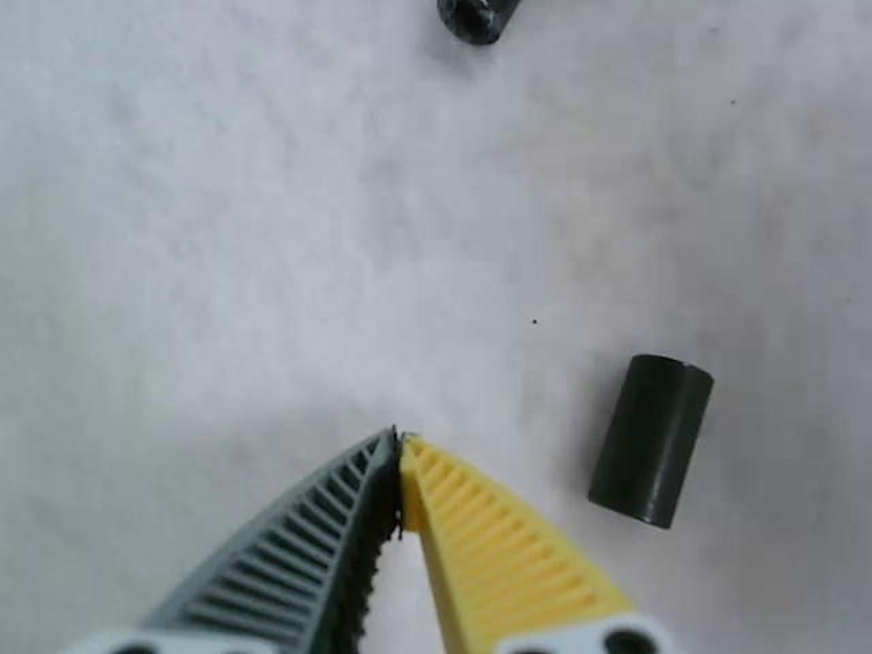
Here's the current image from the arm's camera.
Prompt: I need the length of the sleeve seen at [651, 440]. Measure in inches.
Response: 1.3 in.

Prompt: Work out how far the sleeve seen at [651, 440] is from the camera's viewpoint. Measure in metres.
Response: 0.128 m.

